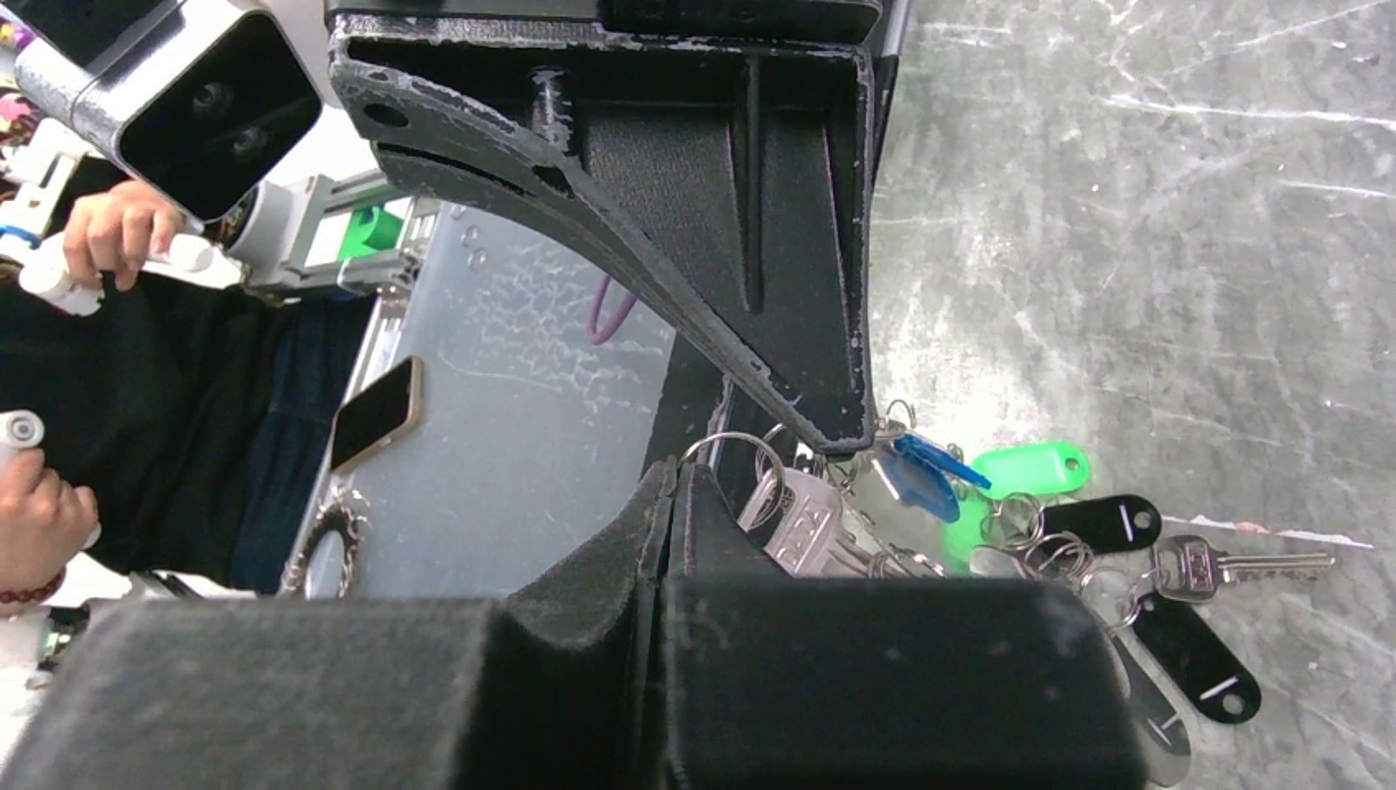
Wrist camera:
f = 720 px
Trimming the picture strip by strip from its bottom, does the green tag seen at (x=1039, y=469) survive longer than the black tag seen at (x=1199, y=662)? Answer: yes
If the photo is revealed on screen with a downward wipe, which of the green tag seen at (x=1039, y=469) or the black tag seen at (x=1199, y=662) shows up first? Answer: the green tag
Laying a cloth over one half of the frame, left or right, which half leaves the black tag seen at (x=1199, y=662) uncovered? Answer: left
